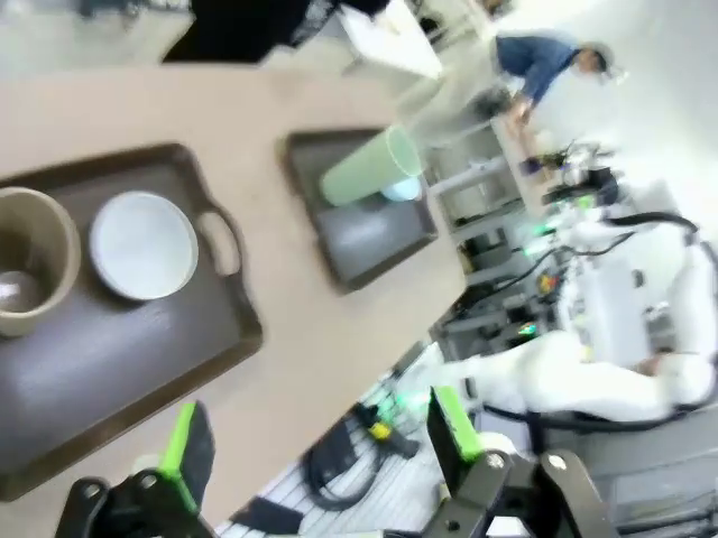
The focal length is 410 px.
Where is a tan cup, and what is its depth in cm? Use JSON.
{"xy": [38, 232], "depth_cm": 24.7}
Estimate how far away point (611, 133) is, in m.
3.929
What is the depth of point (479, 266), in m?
2.796
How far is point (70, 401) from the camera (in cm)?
32.4
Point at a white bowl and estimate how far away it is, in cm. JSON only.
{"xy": [143, 240], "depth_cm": 41.7}
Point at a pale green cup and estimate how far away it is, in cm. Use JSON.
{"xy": [387, 159], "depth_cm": 59.6}
